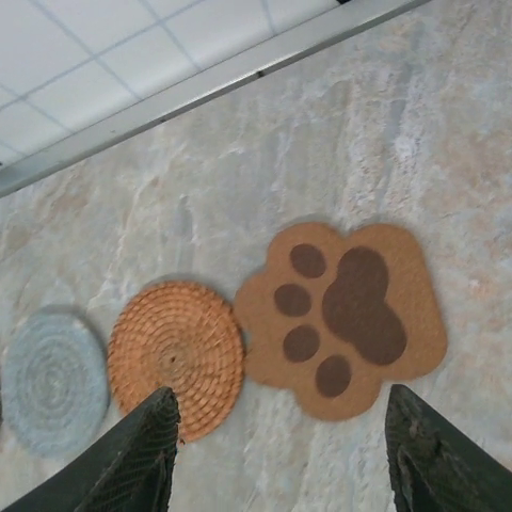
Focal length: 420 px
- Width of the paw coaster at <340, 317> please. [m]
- 0.112 meters wide.
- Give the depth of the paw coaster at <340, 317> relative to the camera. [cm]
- That's 24.3 centimeters.
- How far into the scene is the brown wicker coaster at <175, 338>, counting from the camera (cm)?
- The depth is 28.2 centimeters.
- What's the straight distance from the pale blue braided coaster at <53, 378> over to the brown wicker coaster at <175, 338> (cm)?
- Close to 11.0 centimeters.
